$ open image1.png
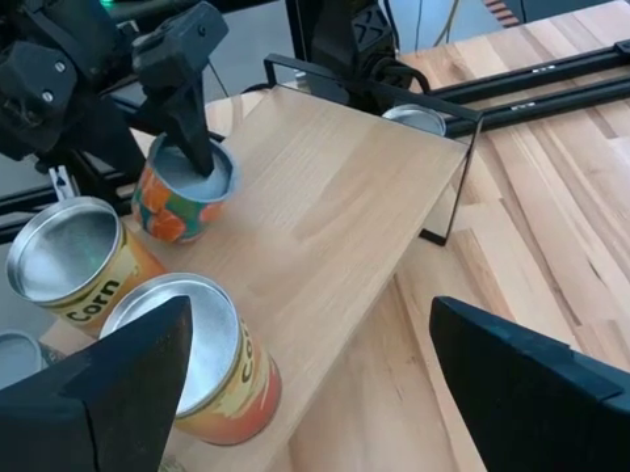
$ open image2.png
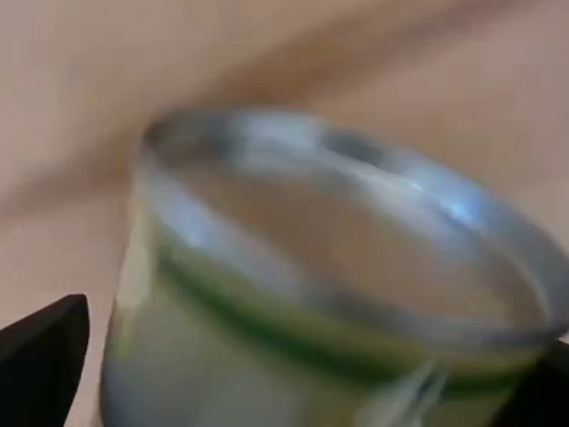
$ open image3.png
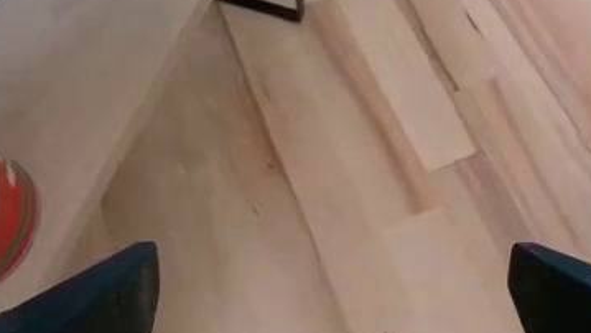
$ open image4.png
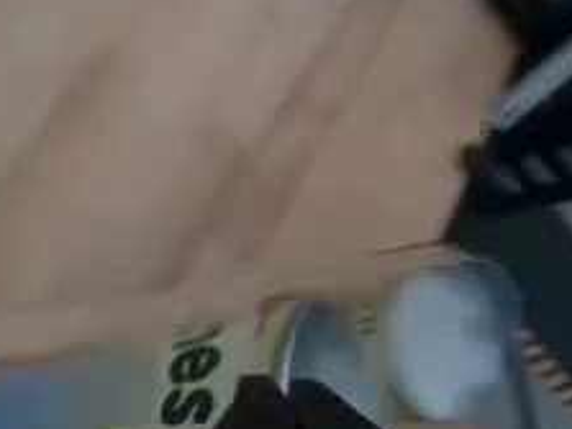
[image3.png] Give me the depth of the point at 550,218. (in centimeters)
36.4 cm
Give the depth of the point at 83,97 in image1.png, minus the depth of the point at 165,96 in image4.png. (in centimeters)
-34.6 cm
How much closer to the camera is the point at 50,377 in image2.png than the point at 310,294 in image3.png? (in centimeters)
28.1 cm
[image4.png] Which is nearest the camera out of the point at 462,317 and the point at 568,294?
the point at 462,317
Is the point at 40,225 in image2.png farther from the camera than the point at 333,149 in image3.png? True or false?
false
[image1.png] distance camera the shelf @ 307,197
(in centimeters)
34.3 cm
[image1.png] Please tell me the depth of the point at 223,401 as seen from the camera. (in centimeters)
18.5 cm
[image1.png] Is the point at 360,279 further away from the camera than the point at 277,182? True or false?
false
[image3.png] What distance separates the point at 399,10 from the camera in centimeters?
44.3 cm
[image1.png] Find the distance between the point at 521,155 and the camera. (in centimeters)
52.5 cm
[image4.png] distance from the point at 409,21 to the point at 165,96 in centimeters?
30.1 cm
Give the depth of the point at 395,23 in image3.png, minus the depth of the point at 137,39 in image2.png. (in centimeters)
34.9 cm
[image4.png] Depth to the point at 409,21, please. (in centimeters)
80.1 cm
